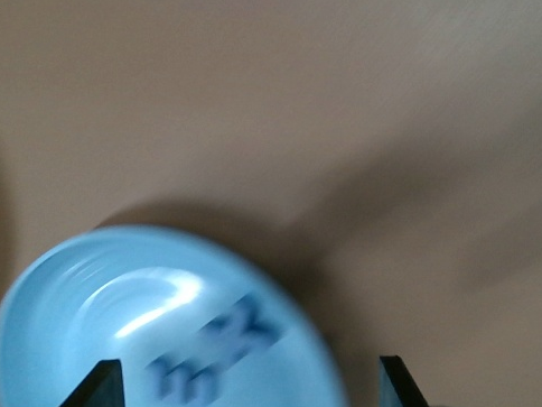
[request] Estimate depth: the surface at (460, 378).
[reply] 20 centimeters.
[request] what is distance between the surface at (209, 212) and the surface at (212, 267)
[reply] 3 centimeters.
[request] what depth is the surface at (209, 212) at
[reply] 22 centimeters.
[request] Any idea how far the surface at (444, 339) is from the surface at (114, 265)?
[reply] 17 centimeters.
